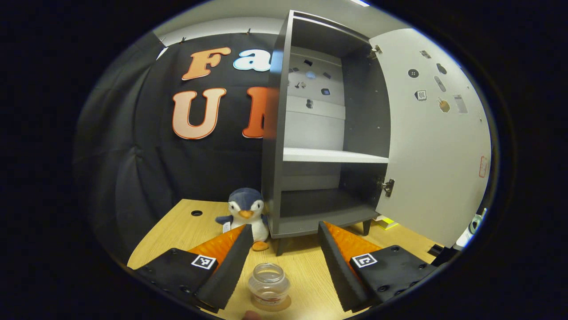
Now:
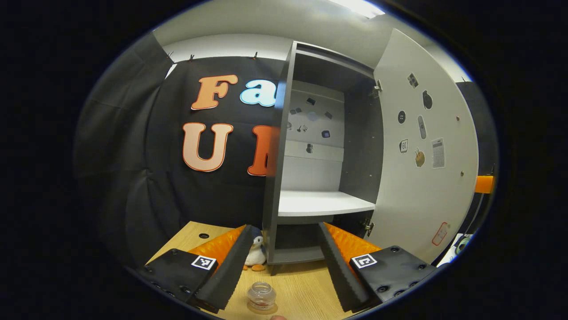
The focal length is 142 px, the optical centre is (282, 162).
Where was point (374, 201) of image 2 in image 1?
[386, 154]
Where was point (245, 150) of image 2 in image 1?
[239, 112]
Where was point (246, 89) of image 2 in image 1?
[239, 58]
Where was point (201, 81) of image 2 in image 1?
[193, 55]
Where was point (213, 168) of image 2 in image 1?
[204, 134]
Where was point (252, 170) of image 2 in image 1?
[248, 132]
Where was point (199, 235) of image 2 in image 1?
[192, 213]
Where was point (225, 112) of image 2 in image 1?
[218, 79]
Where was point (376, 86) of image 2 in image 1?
[373, 49]
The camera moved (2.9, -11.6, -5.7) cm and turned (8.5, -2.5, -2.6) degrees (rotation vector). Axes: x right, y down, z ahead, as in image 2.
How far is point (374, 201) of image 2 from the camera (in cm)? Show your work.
Match in image 1: (386, 154)
Lens distortion: too large to triangulate
Depth by eye ≈ 41.9 cm
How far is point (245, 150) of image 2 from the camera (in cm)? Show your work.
Match in image 1: (239, 112)
Lens distortion: too large to triangulate
Depth by eye ≈ 75.1 cm
